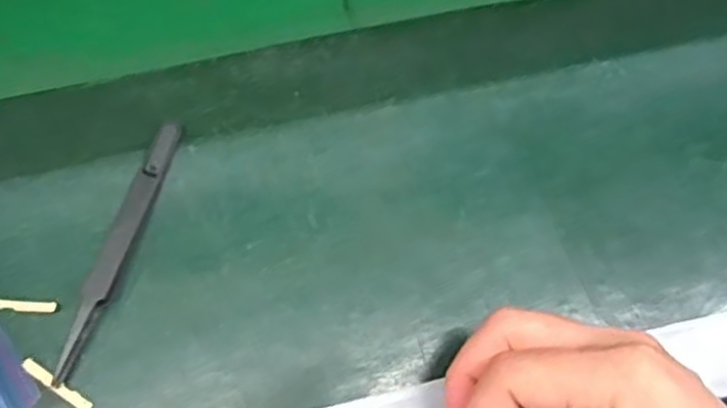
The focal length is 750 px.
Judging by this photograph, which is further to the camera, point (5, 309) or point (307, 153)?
point (307, 153)

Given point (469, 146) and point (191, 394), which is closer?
point (191, 394)

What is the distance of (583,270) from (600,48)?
0.356 feet

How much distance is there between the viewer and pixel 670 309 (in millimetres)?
325

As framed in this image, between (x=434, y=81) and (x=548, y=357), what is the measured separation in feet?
0.483

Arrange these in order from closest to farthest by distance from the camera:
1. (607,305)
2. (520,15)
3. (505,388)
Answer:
(505,388) < (607,305) < (520,15)

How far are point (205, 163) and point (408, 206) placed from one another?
0.089 meters

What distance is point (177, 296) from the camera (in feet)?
0.978

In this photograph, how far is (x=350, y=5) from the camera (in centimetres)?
36.1

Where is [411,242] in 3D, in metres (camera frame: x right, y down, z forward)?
(0.020, 0.016, 0.320)

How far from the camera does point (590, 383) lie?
23.8 centimetres

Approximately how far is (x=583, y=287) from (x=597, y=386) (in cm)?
9.0

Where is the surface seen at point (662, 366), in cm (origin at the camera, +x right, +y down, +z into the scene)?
(9.3, 5.1, 23.8)

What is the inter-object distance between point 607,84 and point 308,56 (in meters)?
0.140

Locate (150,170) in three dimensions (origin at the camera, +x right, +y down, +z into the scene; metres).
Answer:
(-0.088, -0.014, 0.306)

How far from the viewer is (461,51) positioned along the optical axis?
350 millimetres

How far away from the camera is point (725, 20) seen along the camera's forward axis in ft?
1.226

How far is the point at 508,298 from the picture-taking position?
316 mm

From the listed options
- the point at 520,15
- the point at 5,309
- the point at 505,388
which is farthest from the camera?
the point at 520,15

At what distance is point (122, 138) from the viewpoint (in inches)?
12.57

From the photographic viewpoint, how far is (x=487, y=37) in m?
0.354

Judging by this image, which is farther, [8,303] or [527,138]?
[527,138]

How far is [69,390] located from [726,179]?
0.975ft
